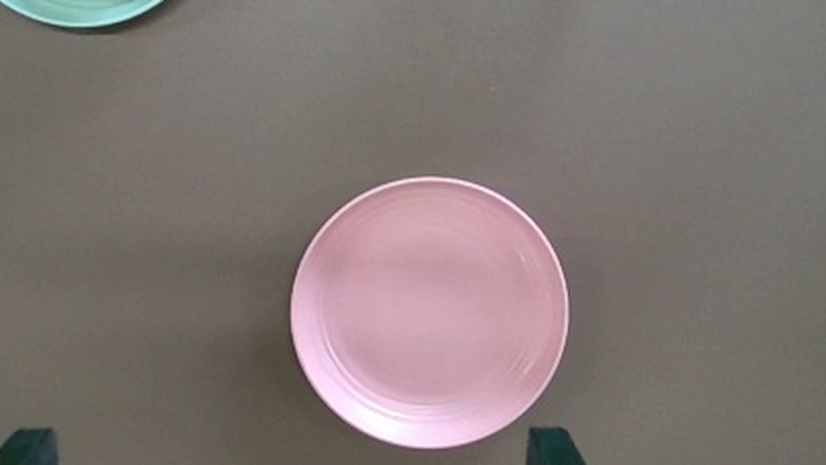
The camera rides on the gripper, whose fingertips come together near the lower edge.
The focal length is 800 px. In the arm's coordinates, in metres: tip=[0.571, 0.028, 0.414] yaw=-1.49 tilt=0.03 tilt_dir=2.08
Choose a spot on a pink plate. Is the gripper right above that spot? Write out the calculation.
Pink plate: pixel (431, 285)
Spot straight below the gripper: (346, 173)
Gap right in the image ≈ 0.061 m
Gap up in the image ≈ -0.085 m
Image right, in the arm's axes = (cos(yaw), sin(yaw)) = (cos(-1.49), sin(-1.49)) = (0.081, -0.997)
Image up, in the arm's axes = (-sin(yaw), cos(yaw)) = (0.997, 0.081)
Move = gap right × image right + gap up × image up = 0.061 × (0.081, -0.997) + (-0.085) × (0.997, 0.081) = (-0.080, -0.068) m
Goal = tip + move = (0.571, 0.028) + (-0.080, -0.068) = (0.491, -0.040) m
Distance to move = √((-0.080)² + (-0.068)²) = 0.105 m
Lined up (within 0.02 m)? 0.105 ≥ 0.02, so no
